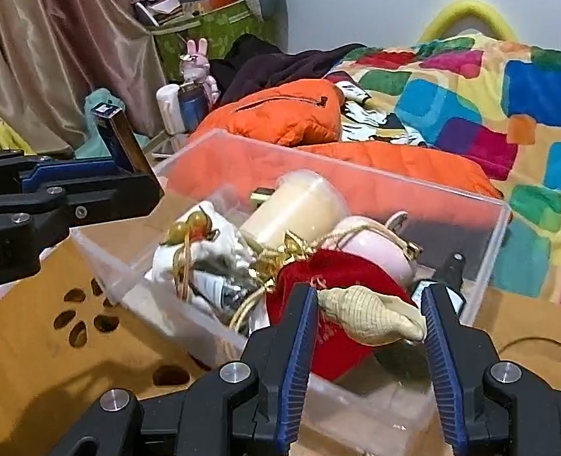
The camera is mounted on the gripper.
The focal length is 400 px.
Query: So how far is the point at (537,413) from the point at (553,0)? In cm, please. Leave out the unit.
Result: 161.5
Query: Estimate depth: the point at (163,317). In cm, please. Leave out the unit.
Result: 25.3
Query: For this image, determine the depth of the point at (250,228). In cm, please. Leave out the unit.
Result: 26.8
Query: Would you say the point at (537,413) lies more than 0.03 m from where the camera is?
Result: Yes.
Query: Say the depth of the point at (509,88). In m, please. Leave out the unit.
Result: 0.629
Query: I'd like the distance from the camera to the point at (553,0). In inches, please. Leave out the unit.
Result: 41.4
